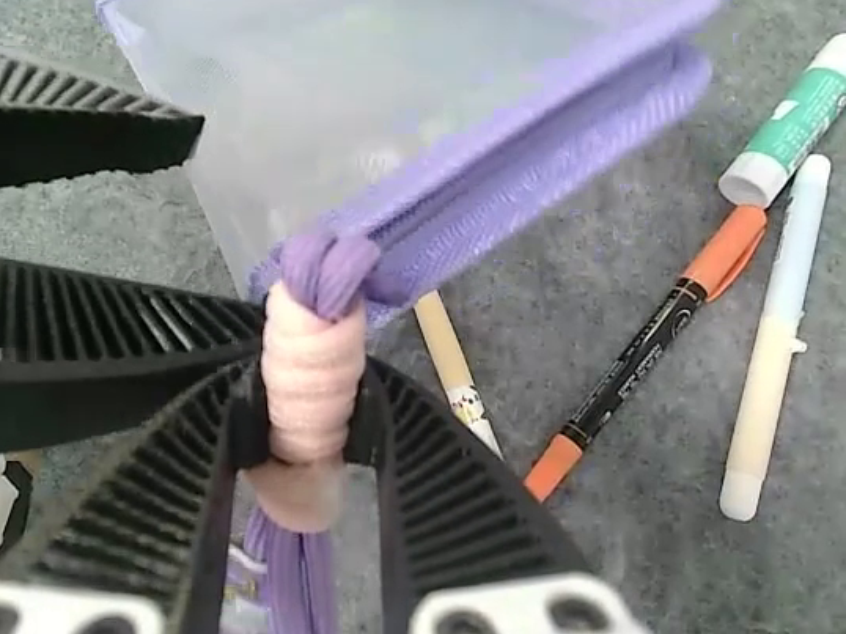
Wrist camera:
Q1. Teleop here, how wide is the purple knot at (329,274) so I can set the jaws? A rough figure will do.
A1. 14 millimetres.

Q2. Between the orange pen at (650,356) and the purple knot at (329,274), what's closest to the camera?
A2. The purple knot.

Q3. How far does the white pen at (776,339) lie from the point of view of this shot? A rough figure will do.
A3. 256 millimetres.

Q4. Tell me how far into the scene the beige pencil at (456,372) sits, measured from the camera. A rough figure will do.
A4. 257 millimetres.

